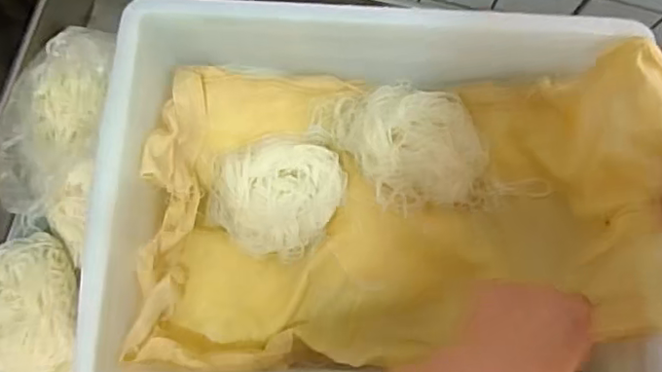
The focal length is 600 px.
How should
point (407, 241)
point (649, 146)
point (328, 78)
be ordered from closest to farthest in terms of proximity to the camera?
point (649, 146) < point (407, 241) < point (328, 78)

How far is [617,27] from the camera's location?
1.479 feet

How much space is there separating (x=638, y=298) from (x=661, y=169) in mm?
90

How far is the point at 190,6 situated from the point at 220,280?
228 mm

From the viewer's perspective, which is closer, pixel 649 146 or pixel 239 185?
pixel 649 146

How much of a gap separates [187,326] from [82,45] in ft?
0.847

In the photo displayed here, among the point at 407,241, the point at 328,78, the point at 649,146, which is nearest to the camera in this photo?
the point at 649,146

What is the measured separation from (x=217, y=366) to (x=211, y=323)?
4.7 cm

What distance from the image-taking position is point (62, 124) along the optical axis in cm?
54.6

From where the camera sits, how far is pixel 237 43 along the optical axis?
51.3cm

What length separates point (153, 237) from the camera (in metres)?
0.504

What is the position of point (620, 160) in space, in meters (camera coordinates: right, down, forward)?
(0.207, -0.018, 0.427)

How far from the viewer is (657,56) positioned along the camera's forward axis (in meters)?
0.436

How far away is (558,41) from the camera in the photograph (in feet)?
1.550

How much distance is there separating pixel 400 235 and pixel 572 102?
178mm

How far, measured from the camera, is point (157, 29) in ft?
1.550

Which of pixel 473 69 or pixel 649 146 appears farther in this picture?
pixel 473 69

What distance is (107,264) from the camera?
1.426ft

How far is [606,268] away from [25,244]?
0.477m

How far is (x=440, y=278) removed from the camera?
1.621ft

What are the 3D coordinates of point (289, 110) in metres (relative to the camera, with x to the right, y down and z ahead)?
(-0.038, -0.070, 0.554)

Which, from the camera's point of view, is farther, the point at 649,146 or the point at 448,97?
the point at 448,97

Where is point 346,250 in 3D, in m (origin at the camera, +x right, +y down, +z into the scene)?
(0.013, 0.055, 0.513)
